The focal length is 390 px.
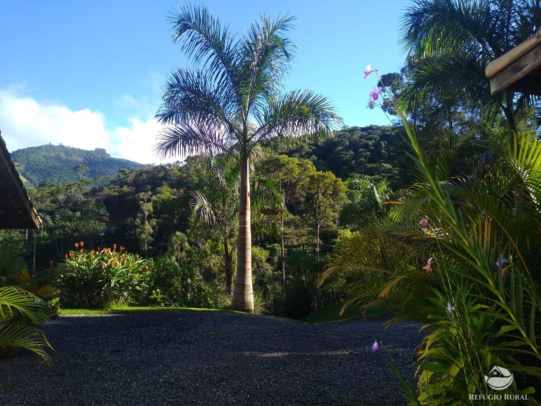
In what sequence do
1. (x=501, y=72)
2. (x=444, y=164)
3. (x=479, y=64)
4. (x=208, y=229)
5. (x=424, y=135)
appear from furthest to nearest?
(x=424, y=135), (x=208, y=229), (x=479, y=64), (x=444, y=164), (x=501, y=72)

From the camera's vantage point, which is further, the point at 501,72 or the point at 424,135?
the point at 424,135

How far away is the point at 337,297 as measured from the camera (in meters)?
15.0

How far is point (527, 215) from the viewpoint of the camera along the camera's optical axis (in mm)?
2502

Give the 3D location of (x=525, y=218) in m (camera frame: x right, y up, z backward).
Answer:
(1.62, -0.10, -2.50)

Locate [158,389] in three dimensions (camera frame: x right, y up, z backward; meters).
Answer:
(-1.10, -1.84, -3.89)

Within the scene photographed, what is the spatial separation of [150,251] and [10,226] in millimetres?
24964

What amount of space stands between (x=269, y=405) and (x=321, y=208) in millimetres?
16226

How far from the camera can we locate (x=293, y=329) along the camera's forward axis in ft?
24.5

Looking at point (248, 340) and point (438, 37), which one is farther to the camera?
point (438, 37)

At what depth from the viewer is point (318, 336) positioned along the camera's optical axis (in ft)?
22.1

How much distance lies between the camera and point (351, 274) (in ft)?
14.1

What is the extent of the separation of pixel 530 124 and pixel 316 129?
9.13 meters

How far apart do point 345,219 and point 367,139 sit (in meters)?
20.8

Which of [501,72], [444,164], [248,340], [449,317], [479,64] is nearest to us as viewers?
[449,317]

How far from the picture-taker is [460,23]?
306 inches

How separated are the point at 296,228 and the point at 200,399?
1897 cm

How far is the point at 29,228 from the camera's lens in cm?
715

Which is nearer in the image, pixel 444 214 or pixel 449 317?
pixel 444 214

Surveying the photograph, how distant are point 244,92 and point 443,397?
9.83 m

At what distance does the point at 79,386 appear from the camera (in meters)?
3.99

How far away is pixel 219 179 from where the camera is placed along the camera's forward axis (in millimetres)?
12055

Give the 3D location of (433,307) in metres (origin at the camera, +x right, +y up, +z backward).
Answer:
(0.95, -0.61, -2.30)
